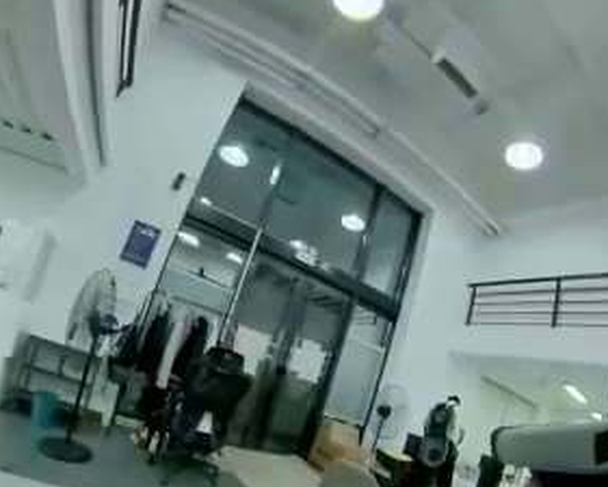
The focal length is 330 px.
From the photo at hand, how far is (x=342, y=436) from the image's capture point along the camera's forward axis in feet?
11.949

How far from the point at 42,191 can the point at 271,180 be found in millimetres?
2757

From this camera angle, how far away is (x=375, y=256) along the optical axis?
5243 mm

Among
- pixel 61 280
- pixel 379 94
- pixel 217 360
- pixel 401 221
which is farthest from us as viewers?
pixel 401 221

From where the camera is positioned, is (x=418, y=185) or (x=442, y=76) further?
(x=418, y=185)

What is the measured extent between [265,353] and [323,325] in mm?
965

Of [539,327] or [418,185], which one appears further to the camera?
[418,185]

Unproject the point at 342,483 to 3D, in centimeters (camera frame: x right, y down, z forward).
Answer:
(21.7, 117.0, 131.7)

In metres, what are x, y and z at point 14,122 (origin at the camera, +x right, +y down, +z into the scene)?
(-2.845, -1.461, 2.736)

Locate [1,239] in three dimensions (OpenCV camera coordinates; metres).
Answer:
(-2.647, -0.237, 2.316)

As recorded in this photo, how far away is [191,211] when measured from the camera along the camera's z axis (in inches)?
149.63

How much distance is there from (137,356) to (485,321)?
5.273 m

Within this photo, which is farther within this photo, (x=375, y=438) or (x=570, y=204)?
(x=570, y=204)

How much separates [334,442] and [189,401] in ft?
7.293

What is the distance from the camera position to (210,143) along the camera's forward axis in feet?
12.912

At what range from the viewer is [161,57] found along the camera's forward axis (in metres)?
3.873

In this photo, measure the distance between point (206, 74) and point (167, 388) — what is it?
3808mm

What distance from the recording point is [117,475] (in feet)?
5.543

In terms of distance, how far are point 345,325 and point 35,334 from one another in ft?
12.477

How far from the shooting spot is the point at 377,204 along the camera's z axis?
17.782ft

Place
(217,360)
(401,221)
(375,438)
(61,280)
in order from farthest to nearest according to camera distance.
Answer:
(401,221) > (375,438) > (61,280) > (217,360)

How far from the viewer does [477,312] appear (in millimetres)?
5337

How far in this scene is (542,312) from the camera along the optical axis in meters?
4.365
